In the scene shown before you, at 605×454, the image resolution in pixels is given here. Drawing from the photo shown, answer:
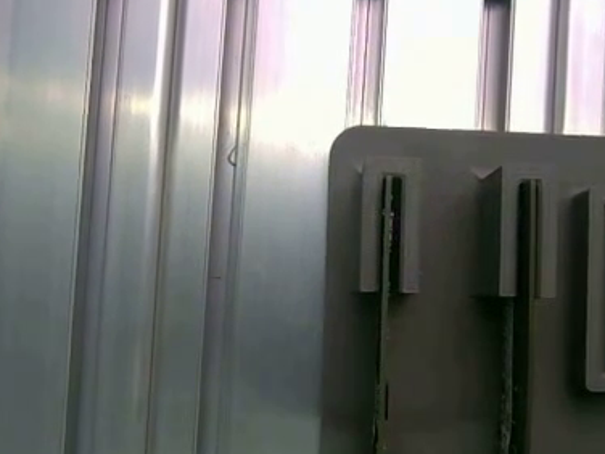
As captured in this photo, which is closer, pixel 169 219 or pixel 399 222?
pixel 399 222

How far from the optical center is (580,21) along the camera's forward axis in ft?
0.65

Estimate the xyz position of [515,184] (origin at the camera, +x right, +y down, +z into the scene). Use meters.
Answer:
(0.056, -0.011, 0.164)

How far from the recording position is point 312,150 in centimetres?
19.6

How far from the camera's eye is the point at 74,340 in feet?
0.63

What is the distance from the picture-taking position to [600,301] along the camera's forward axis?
0.17m

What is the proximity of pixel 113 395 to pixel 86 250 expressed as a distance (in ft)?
0.15

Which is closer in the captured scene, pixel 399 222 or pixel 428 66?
pixel 399 222

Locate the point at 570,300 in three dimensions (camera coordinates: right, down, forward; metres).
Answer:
(0.079, 0.021, 0.180)

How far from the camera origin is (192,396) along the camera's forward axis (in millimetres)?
190

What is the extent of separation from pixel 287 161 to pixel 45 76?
78mm

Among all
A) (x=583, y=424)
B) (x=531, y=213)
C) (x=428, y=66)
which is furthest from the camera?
(x=428, y=66)

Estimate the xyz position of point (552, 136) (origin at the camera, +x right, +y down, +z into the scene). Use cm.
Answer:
(7.6, -2.8, 18.9)

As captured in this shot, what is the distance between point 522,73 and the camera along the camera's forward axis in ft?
0.65

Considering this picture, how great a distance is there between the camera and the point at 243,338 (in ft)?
0.62

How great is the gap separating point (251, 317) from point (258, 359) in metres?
0.01

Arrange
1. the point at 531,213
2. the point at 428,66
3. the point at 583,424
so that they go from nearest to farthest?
the point at 531,213
the point at 583,424
the point at 428,66

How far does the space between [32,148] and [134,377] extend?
0.08 meters

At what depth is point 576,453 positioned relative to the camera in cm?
17.6

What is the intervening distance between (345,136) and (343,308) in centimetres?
5.1

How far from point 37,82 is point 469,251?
140 mm

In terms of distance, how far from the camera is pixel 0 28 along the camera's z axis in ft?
0.67

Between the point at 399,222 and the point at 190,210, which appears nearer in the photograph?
the point at 399,222
